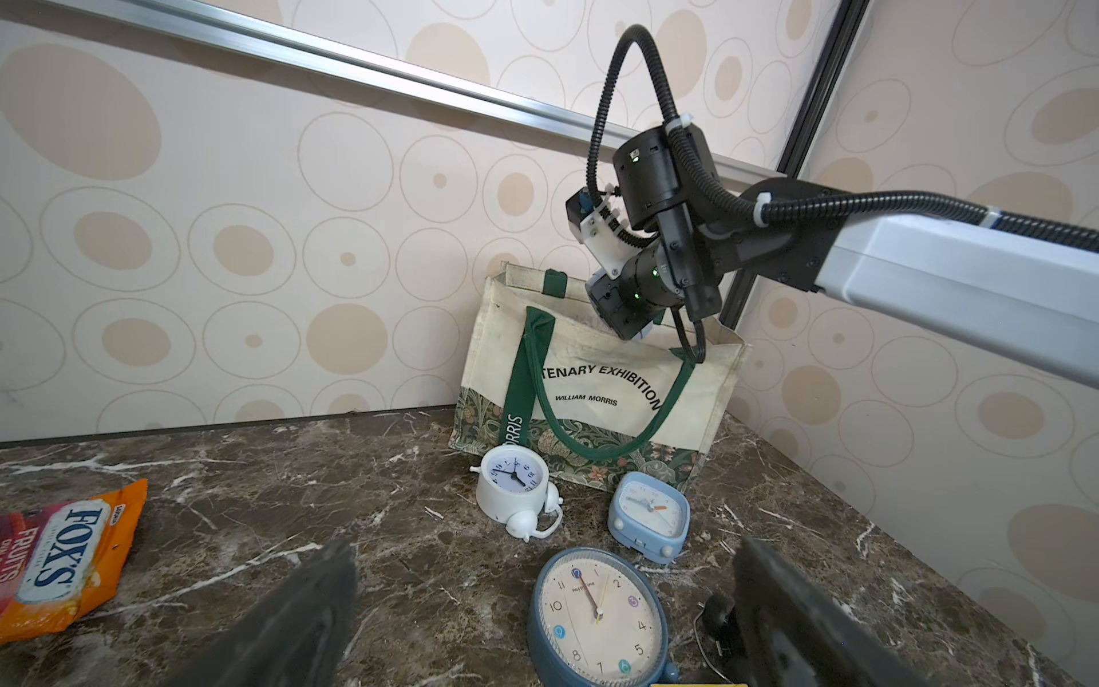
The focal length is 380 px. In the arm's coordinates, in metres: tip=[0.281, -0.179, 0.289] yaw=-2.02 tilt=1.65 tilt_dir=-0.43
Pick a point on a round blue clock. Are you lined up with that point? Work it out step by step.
Round blue clock: pixel (598, 618)
Where the gripper would land if lowered straight down: below the picture
Error right in the picture ≈ 0.101 m
Error up in the picture ≈ 0.162 m
Picture right, in the arm's axes = (cos(yaw), sin(yaw)) = (cos(-2.02), sin(-2.02)) = (-0.434, -0.901)
Picture up, in the arm's axes = (-sin(yaw), cos(yaw)) = (0.901, -0.434)
Move = error right * picture right + error up * picture up = 0.101 * (-0.434, -0.901) + 0.162 * (0.901, -0.434) = (0.102, -0.161) m
Goal = tip + move = (0.281, -0.179) + (0.102, -0.161) = (0.383, -0.340) m
Distance to move = sqrt(0.102^2 + (-0.161)^2) = 0.191 m
Lined up (within 0.02 m)? 0.191 >= 0.02, so no
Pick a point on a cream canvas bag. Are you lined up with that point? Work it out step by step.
Cream canvas bag: pixel (595, 381)
Where the gripper would land if lowered straight down: below the picture
Error right in the picture ≈ 0.087 m
Error up in the picture ≈ 0.345 m
Picture right, in the arm's axes = (cos(yaw), sin(yaw)) = (cos(-2.02), sin(-2.02)) = (-0.434, -0.901)
Picture up, in the arm's axes = (-sin(yaw), cos(yaw)) = (0.901, -0.434)
Move = error right * picture right + error up * picture up = 0.087 * (-0.434, -0.901) + 0.345 * (0.901, -0.434) = (0.273, -0.228) m
Goal = tip + move = (0.281, -0.179) + (0.273, -0.228) = (0.554, -0.407) m
Distance to move = sqrt(0.273^2 + (-0.228)^2) = 0.356 m
Lined up (within 0.02 m)? 0.356 >= 0.02, so no
